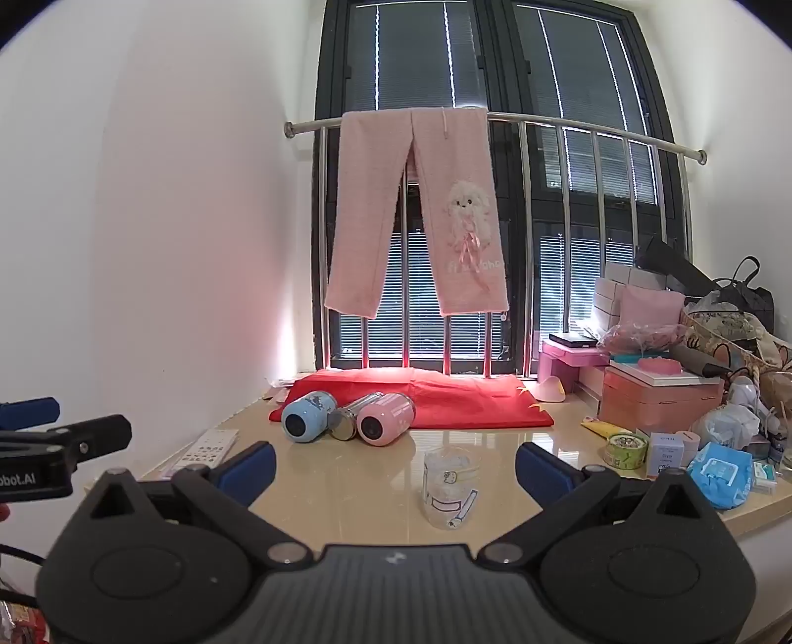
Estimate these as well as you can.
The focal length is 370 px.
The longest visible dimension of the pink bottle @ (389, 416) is 122 mm.
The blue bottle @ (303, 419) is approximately 80 mm in width.
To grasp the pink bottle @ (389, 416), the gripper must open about 79 mm.
